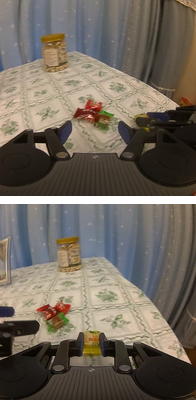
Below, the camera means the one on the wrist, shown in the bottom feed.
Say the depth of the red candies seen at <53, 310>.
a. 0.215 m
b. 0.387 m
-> a. 0.215 m
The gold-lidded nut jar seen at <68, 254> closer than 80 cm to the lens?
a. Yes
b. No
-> a. Yes
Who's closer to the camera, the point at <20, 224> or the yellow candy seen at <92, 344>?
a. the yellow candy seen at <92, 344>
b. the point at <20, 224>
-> a. the yellow candy seen at <92, 344>
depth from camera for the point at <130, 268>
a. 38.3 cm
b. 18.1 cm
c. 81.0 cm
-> c. 81.0 cm
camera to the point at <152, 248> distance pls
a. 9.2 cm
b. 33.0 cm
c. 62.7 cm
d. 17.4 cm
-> c. 62.7 cm
